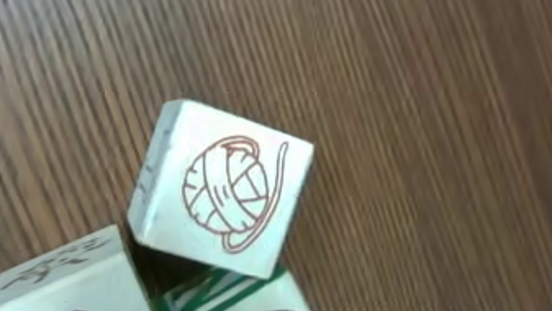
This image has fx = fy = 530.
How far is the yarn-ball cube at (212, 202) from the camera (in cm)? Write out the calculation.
True size ≈ 3.0 cm
Endpoints: (193, 259), (242, 118)
Apparent size = √((242 - 193)² + (259 - 118)²) = 149 px
Distance from the camera = focal length × true size / apparent size = 530 × 3.0 / 149 = 10.7 cm
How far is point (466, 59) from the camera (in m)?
0.147
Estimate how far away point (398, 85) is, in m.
0.144
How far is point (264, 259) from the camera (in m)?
0.109
